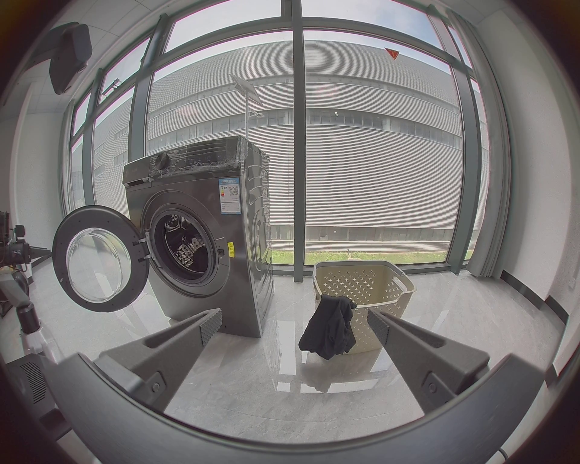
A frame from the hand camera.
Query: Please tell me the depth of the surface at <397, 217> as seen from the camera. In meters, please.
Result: 1.041 m
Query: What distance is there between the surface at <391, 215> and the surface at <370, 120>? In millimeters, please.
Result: 691 mm
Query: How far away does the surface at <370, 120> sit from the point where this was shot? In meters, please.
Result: 0.845 m
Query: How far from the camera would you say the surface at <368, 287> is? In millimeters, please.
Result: 707 mm
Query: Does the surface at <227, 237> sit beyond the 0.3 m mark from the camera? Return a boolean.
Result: true
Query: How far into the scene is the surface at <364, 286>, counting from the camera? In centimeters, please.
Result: 70.7 cm
